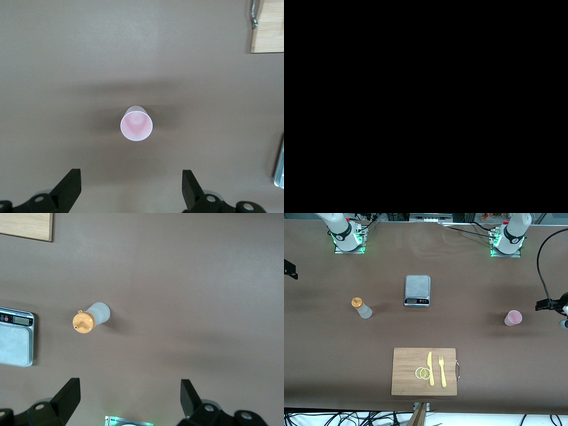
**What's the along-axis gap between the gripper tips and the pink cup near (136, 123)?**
Measured along the approach axis, the fingertips are short of the pink cup near (136, 123) by 32.4 cm.

